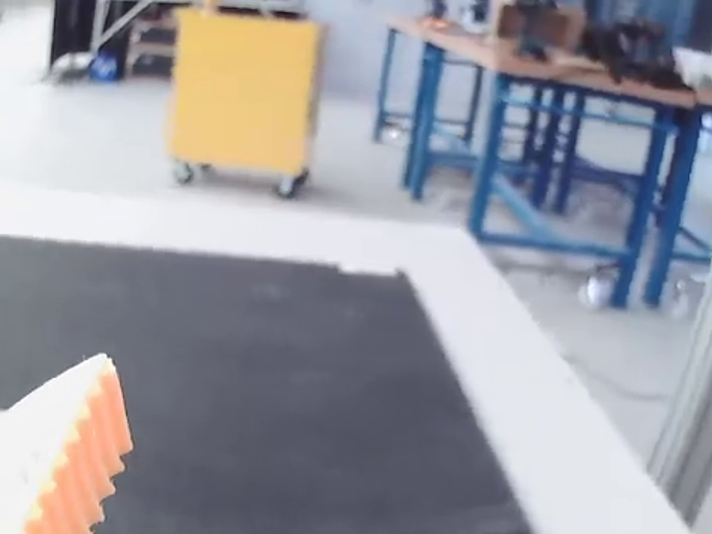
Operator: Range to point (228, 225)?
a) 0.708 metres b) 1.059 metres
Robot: b
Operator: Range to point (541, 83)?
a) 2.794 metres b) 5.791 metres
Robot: a
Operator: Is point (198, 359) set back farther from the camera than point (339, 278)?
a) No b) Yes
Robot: a
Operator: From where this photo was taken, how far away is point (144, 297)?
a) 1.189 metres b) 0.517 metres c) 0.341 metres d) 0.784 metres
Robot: d
